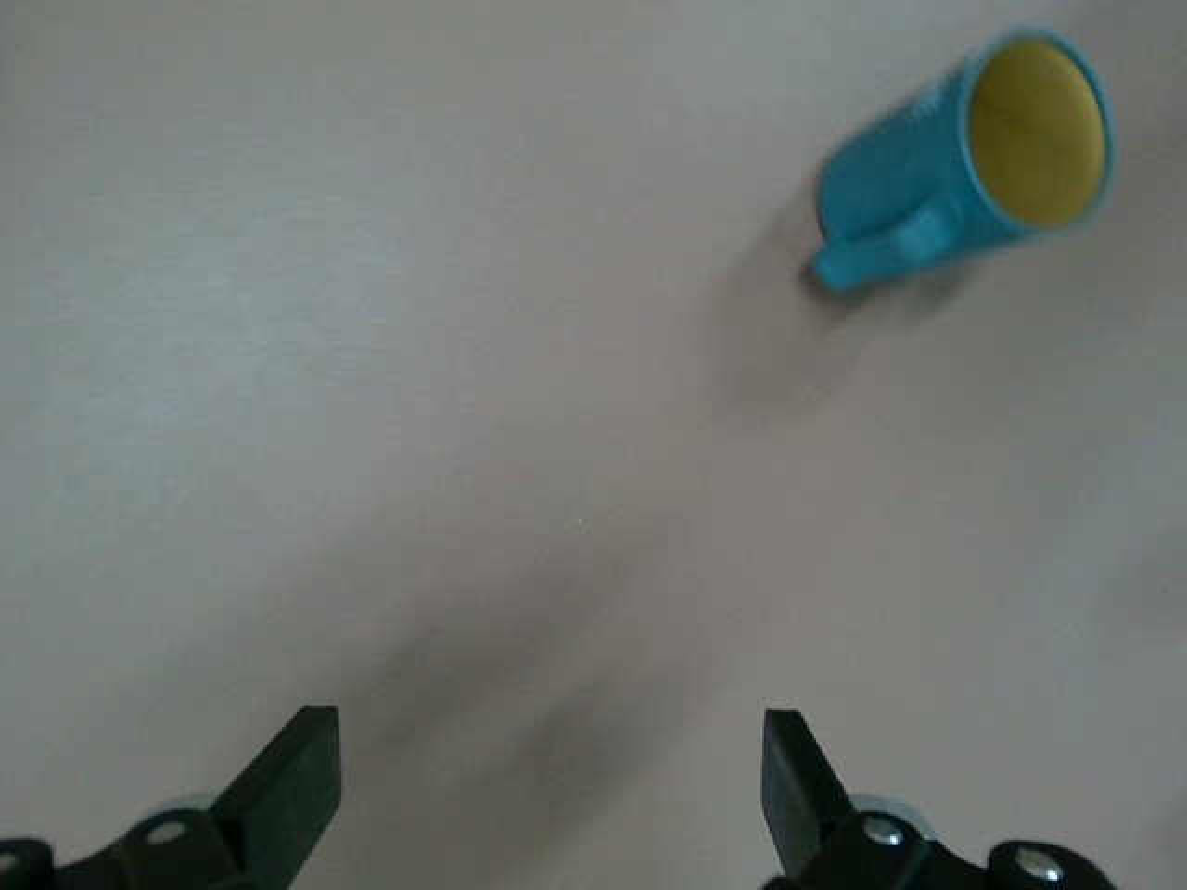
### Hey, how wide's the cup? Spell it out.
Seven centimetres.

